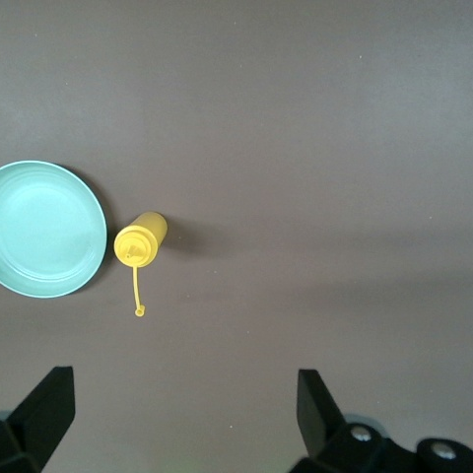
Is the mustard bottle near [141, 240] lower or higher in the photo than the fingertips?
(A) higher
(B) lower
(A) higher
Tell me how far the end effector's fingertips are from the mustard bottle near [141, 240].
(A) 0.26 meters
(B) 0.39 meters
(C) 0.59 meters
(A) 0.26 meters
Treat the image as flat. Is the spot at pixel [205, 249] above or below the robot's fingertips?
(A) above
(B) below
(A) above
